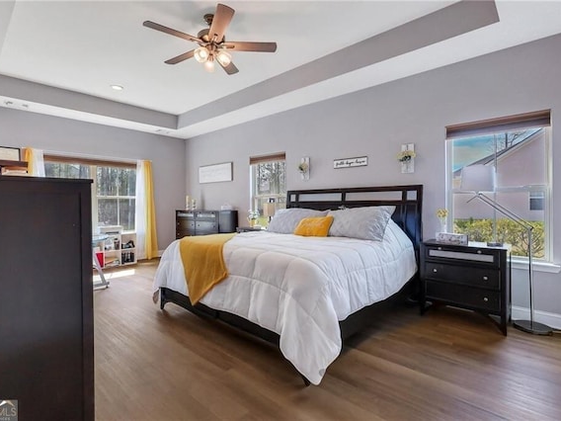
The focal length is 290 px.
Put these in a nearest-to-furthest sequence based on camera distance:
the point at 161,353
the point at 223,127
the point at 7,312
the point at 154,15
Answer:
the point at 7,312
the point at 161,353
the point at 154,15
the point at 223,127

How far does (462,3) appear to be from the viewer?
264 centimetres

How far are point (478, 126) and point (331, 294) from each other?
8.50 feet

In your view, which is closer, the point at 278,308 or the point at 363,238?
the point at 278,308

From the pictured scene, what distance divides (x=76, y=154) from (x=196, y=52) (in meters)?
3.78

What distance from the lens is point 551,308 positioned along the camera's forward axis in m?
2.81

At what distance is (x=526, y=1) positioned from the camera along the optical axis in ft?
7.42

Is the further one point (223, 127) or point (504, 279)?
point (223, 127)

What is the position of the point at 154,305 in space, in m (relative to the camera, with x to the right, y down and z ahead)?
(-1.47, 1.11, 3.37)

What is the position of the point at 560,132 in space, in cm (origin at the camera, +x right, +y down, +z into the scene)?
(254, -71, 275)

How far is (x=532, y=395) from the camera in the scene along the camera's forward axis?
1.83 metres

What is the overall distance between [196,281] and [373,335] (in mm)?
1684

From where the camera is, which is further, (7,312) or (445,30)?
(445,30)

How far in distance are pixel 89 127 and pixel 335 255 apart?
528 centimetres

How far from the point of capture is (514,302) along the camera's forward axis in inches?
118

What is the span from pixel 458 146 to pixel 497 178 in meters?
0.52

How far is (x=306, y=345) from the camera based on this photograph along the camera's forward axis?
6.06 ft

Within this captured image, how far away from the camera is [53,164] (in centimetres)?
498

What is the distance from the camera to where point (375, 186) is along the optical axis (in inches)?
152

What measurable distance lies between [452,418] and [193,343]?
1.87 m

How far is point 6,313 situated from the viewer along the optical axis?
98cm

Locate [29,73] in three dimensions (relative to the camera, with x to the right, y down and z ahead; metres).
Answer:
(-3.38, -1.84, 3.81)

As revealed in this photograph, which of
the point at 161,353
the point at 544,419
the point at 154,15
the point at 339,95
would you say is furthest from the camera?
the point at 339,95
